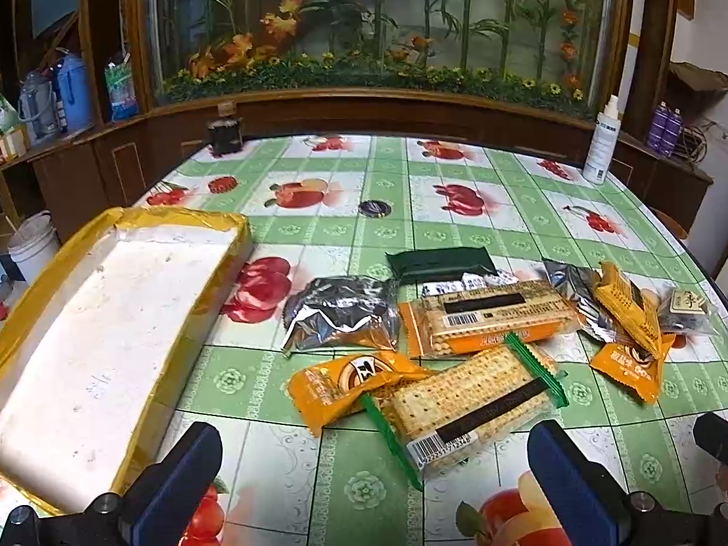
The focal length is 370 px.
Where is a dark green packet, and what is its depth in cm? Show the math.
Position in the image: (413, 267)
Opposite edges: (391, 268), (492, 261)
Apparent size = sqrt((492 - 391)^2 + (268 - 261)^2) = 101 px
Physical size: about 9.0 cm
Distance = focal length * physical size / apparent size = 370 * 9.0 / 101 = 33.0 cm
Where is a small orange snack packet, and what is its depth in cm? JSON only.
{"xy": [327, 390], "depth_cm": 20.2}
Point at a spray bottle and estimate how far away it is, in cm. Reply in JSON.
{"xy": [607, 122], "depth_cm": 46.7}
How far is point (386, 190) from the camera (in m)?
0.444
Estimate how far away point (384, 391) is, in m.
0.197
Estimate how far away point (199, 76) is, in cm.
101.9
